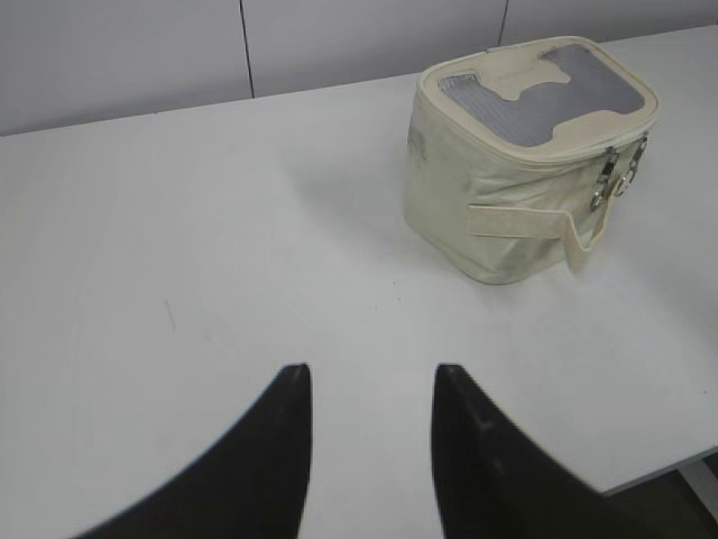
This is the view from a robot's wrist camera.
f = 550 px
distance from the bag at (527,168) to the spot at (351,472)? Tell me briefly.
235 mm or so.
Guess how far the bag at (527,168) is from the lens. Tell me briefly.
Roughly 381 mm.
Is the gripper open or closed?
The gripper is open.
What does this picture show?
A cream bag with grey mesh panels on top sits on a white table, with two dark gripper fingers at the bottom of the view.
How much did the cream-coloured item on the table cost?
I can't tell its price from the photo.
